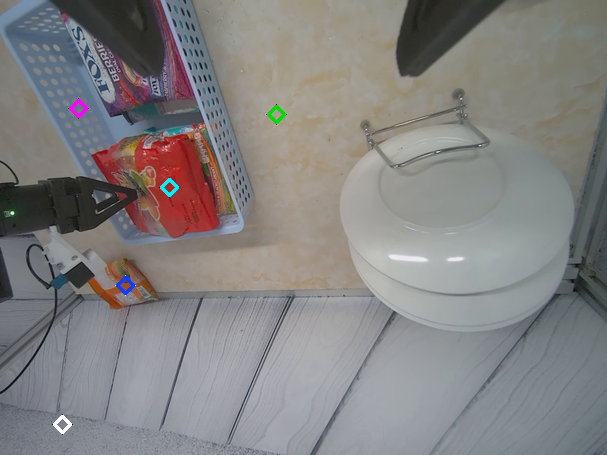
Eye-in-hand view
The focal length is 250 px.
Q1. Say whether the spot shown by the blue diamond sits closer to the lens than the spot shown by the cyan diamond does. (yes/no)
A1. no

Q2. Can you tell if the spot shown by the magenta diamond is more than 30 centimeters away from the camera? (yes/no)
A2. yes

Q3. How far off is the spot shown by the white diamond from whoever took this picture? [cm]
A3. 44.6

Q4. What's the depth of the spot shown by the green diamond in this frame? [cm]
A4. 37.2

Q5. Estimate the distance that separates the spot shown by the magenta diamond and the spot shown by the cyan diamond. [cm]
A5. 22.6

